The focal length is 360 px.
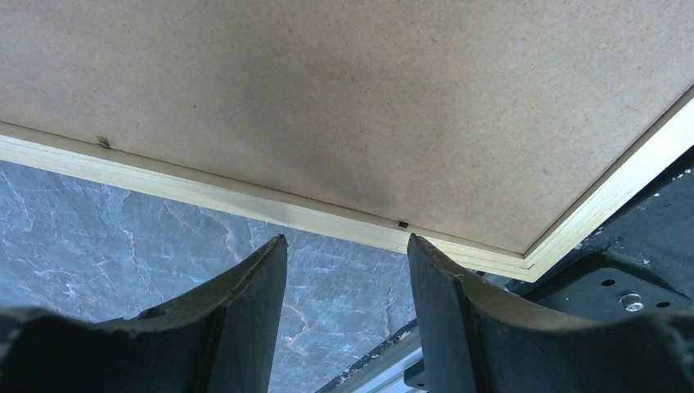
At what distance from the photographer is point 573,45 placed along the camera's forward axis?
104mm

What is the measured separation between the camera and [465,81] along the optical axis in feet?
0.378

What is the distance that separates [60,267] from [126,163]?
147 millimetres

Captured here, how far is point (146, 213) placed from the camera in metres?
0.189

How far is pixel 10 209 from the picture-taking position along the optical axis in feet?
0.643

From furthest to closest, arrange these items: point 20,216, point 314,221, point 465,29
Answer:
point 20,216 → point 314,221 → point 465,29

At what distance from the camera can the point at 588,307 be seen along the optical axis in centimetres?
20.0

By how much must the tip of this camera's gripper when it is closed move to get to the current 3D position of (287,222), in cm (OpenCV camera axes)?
(-2.8, -0.7, 1.3)

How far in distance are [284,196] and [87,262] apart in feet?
0.538

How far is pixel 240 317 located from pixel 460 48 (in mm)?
98

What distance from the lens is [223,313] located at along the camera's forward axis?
0.073 m

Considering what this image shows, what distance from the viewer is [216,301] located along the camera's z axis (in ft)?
0.263

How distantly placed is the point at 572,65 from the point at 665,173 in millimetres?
76

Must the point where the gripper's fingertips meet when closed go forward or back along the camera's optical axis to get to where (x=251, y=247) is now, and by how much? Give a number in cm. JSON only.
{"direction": "forward", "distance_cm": 5.3}

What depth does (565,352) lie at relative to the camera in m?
0.045

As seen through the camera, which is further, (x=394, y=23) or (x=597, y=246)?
(x=597, y=246)

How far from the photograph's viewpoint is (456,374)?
3.21 inches

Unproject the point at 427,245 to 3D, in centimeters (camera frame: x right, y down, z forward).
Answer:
(2.7, 1.7, 12.8)

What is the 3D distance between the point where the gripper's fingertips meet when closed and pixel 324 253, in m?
0.055

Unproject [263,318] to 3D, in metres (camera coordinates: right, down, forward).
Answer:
(-0.026, 0.035, 0.103)

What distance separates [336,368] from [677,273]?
0.253m

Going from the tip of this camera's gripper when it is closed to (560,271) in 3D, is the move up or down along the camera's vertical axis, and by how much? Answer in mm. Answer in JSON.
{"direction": "down", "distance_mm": 22}

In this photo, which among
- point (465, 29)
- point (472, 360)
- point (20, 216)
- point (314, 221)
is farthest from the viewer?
point (20, 216)

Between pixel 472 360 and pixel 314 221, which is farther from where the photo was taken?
pixel 314 221

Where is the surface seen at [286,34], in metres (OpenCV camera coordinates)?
(-0.021, -0.051, 0.111)

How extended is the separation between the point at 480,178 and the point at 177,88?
119mm

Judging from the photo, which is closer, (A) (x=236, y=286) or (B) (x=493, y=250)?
(A) (x=236, y=286)
